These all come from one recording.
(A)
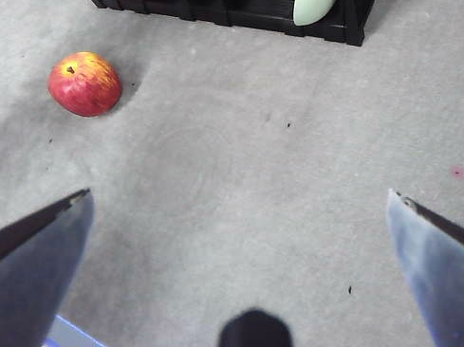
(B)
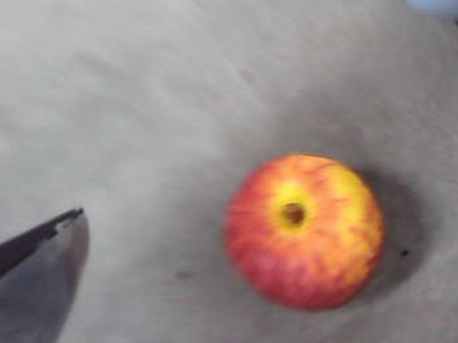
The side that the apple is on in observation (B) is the right.
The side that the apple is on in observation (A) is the left.
